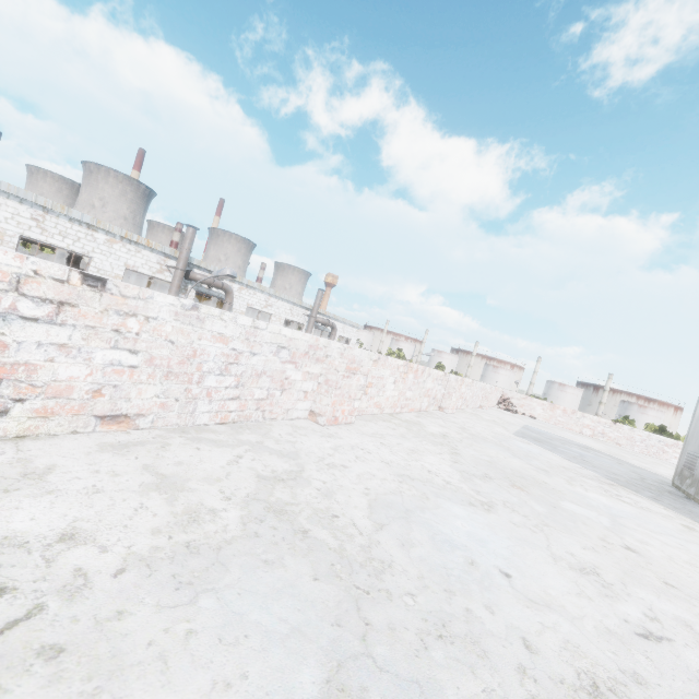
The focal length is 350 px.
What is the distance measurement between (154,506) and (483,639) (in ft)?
4.25

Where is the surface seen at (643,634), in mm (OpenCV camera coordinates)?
(1263, 1221, 1500)

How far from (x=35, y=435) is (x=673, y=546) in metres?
4.42

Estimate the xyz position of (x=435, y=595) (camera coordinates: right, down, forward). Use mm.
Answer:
(330, 947, 1344)

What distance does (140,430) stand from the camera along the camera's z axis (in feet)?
6.66

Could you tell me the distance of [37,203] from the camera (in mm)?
15695

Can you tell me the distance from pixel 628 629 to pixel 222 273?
42.0 feet

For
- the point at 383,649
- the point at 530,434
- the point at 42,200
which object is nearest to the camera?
the point at 383,649

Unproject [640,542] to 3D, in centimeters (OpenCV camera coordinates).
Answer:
(225, 149, 270)

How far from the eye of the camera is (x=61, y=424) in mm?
1706

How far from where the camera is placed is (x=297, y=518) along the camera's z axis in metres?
1.60

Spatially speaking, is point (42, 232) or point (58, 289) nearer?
point (58, 289)

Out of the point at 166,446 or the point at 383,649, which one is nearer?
the point at 383,649

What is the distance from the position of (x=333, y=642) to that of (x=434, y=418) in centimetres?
516

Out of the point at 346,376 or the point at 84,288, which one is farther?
the point at 346,376

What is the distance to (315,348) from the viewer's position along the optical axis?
3.23 m

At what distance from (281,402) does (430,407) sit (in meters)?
4.39

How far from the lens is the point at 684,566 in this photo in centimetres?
246

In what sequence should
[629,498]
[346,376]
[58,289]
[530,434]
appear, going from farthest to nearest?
[530,434], [629,498], [346,376], [58,289]

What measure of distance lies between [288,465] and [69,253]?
4023cm

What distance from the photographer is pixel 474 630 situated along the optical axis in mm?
1220

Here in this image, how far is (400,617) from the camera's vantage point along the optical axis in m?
1.18

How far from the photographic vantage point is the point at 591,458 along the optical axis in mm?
6930
